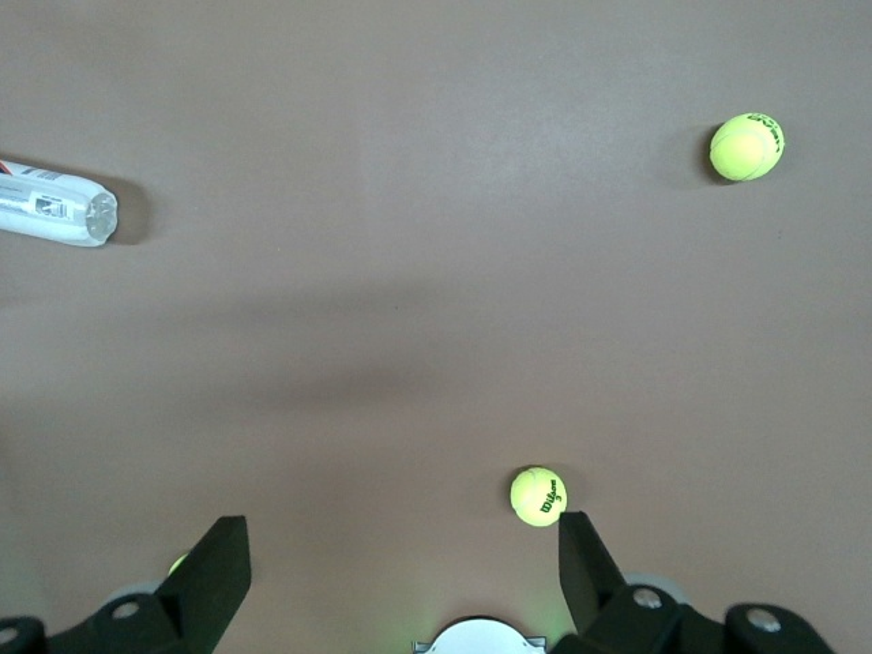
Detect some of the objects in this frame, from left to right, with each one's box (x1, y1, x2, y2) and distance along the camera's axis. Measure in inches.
- clear plastic bottle: [0, 161, 117, 247], 22.1 in
- yellow tennis ball: [511, 467, 567, 527], 24.6 in
- yellow tennis ball: [710, 113, 785, 181], 20.8 in

